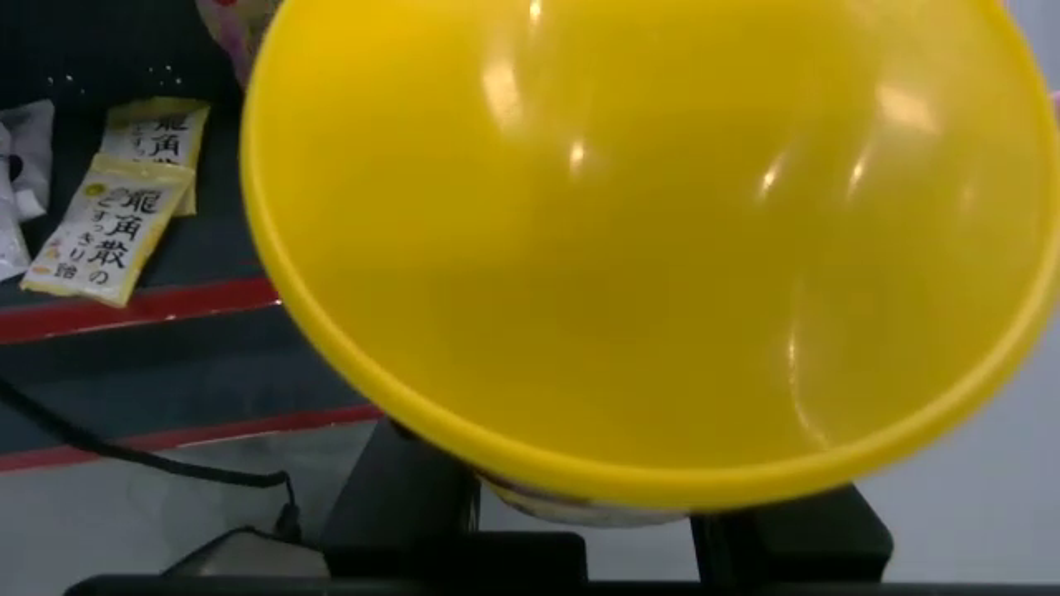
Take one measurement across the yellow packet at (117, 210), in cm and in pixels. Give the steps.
Physical size ≈ 18.1 cm
Endpoints: (73, 293), (144, 162)
Apparent size = √((144 - 73)² + (293 - 162)²) = 149 px
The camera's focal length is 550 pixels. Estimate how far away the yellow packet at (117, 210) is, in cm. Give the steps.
Depth = focal length × physical size / apparent size = 550 × 18.1 / 149 = 66.8 cm
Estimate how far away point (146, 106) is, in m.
0.722
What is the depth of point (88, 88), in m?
0.706
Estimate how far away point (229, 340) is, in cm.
101.4
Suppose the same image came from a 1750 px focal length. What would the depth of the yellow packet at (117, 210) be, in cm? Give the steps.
Depth = focal length × physical size / apparent size = 1750 × 18.1 / 149 = 212.6 cm
